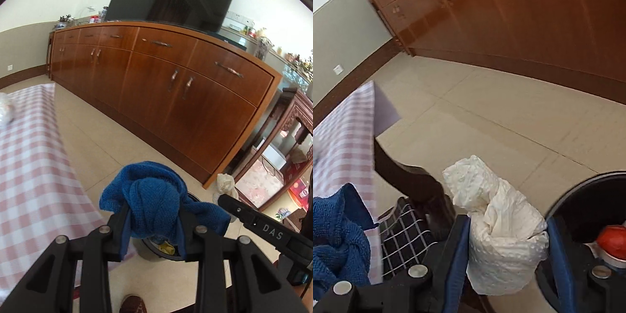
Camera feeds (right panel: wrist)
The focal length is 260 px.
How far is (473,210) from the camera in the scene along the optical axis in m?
0.115

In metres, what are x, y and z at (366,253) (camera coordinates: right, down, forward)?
(-0.057, 0.051, 0.124)

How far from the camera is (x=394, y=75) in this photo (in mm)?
2103

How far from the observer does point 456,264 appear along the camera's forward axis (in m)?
0.085

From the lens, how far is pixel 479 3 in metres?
0.904

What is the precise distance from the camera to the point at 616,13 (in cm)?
49.0

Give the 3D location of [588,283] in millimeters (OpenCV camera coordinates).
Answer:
(36, 40, 68)

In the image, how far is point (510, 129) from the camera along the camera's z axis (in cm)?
91.6

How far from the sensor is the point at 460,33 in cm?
121.9

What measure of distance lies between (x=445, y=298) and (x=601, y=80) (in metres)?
0.838

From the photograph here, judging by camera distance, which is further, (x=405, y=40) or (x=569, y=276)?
(x=405, y=40)

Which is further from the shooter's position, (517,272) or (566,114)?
(566,114)

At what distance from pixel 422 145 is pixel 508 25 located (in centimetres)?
62.0

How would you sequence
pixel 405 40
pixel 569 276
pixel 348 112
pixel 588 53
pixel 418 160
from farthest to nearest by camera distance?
pixel 405 40 → pixel 418 160 → pixel 588 53 → pixel 348 112 → pixel 569 276

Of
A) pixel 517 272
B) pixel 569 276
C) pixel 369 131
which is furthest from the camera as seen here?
pixel 369 131

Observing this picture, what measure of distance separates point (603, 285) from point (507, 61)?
1.154 m

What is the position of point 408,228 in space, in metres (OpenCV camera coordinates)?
(-0.166, 0.188, 0.657)

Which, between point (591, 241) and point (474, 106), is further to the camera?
point (474, 106)

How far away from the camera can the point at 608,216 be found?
420 mm

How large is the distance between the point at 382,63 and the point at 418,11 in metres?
1.341

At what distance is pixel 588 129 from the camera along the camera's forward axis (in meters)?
0.736

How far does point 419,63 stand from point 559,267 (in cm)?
208.9

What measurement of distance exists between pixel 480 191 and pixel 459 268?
0.119 ft
